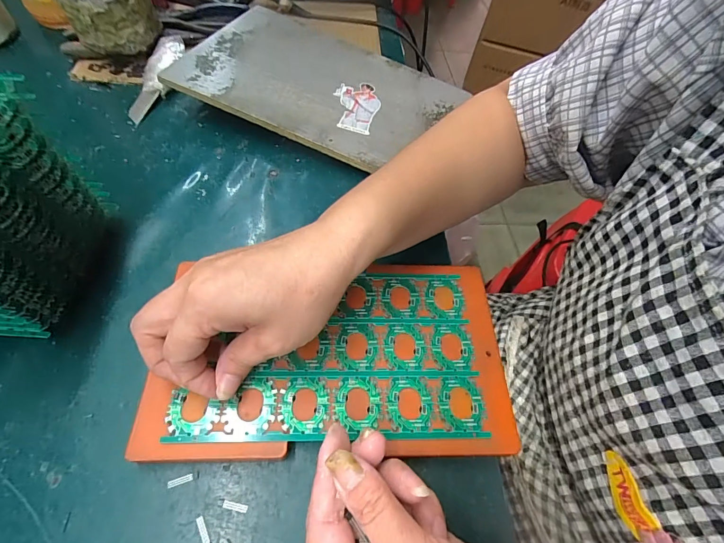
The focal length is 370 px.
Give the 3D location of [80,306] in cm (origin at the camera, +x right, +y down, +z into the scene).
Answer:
(-21.3, 2.6, 28.1)

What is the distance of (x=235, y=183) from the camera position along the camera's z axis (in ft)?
1.181

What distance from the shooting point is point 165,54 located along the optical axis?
41.0cm

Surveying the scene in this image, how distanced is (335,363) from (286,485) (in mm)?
79

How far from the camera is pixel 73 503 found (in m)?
0.216

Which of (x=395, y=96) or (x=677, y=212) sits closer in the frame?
(x=677, y=212)

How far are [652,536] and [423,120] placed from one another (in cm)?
39.1

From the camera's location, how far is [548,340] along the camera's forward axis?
0.256 meters

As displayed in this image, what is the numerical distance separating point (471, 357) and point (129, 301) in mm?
260

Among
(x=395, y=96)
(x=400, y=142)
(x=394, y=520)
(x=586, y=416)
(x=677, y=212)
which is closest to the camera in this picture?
(x=394, y=520)

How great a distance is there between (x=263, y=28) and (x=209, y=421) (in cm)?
45.4

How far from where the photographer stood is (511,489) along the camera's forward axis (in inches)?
10.73

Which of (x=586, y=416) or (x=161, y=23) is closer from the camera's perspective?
(x=586, y=416)

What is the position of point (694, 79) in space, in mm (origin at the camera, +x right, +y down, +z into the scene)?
(163, -94, 182)

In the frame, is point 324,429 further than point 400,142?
No

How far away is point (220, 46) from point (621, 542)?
53.8cm

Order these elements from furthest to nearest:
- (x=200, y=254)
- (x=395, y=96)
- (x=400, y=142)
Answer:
(x=395, y=96), (x=400, y=142), (x=200, y=254)

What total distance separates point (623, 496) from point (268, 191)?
0.336 metres

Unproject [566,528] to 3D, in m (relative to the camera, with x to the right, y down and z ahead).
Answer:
(0.131, 0.164, 0.238)

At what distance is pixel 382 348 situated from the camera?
263 mm

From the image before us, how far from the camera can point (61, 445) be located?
0.231 m

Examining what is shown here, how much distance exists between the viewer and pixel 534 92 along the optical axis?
0.277 meters

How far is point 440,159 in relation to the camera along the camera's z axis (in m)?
0.262
